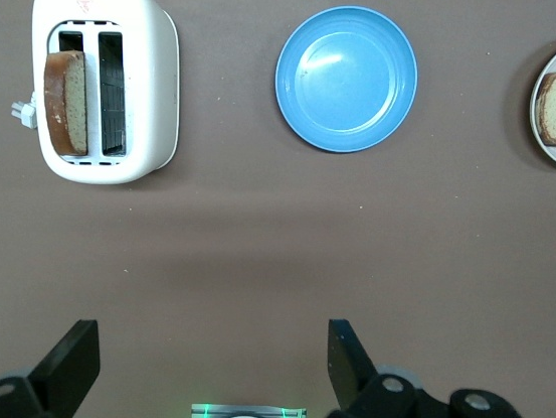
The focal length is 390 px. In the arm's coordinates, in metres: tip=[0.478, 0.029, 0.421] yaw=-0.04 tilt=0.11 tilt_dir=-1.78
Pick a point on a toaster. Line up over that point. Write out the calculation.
Toaster: pixel (97, 14)
Going straight down, the gripper lands at: (238, 164)
Offset right in the image ≈ -0.138 m
Offset up in the image ≈ 0.183 m
Image right, in the arm's axes = (cos(yaw), sin(yaw)) = (cos(-0.04), sin(-0.04)) = (0.999, -0.040)
Image up, in the arm's axes = (-sin(yaw), cos(yaw)) = (0.040, 0.999)
Move = offset right × image right + offset up × image up = -0.138 × (0.999, -0.040) + 0.183 × (0.040, 0.999) = (-0.131, 0.188) m
New position = tip + move = (0.478, 0.029) + (-0.131, 0.188) = (0.347, 0.217) m
Distance to move = √((-0.131)² + 0.188²) = 0.229 m
Lined up before the move (within 0.02 m)? 0.229 ≥ 0.02, so no
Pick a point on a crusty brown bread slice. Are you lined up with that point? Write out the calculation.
Crusty brown bread slice: pixel (65, 95)
Going straight down, the gripper lands at: (238, 164)
Offset right in the image ≈ -0.156 m
Offset up in the image ≈ 0.102 m
Image right, in the arm's axes = (cos(yaw), sin(yaw)) = (cos(-0.04), sin(-0.04)) = (0.999, -0.040)
Image up, in the arm's axes = (-sin(yaw), cos(yaw)) = (0.040, 0.999)
Move = offset right × image right + offset up × image up = -0.156 × (0.999, -0.040) + 0.102 × (0.040, 0.999) = (-0.152, 0.108) m
New position = tip + move = (0.478, 0.029) + (-0.152, 0.108) = (0.326, 0.137) m
Distance to move = √((-0.152)² + 0.108²) = 0.186 m
Lined up (within 0.02 m)? 0.186 ≥ 0.02, so no
